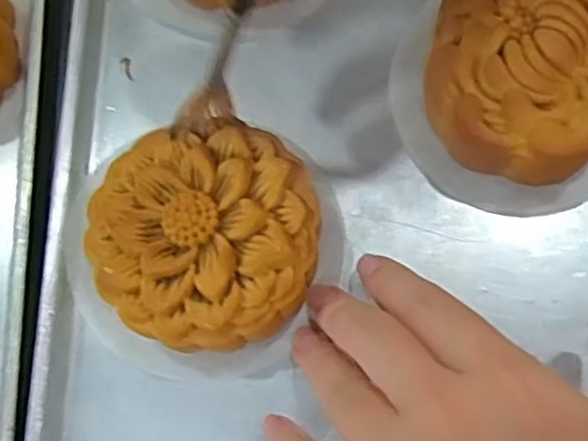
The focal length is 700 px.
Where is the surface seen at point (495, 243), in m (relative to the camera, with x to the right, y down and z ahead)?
(0.075, 0.009, 0.252)

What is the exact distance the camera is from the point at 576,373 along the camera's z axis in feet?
0.76

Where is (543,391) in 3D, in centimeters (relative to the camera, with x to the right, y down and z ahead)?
(5.9, 4.1, 15.8)

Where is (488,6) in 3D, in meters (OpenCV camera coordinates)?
(0.067, -0.071, 0.241)

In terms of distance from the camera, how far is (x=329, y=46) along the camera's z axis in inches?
10.96

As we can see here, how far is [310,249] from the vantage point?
22.7cm

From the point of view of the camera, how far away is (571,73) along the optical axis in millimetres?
229

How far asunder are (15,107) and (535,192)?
19.6 centimetres

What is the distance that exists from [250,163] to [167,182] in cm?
2.7

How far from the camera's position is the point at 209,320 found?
219 mm

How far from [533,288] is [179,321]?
12.5cm

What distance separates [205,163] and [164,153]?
0.045ft

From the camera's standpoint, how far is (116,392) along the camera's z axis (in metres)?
0.25

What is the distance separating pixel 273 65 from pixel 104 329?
0.381 ft

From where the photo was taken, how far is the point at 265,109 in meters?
0.27

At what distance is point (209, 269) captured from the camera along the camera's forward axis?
0.22m

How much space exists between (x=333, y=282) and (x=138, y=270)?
2.71 inches

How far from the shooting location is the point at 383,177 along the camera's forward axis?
0.860ft
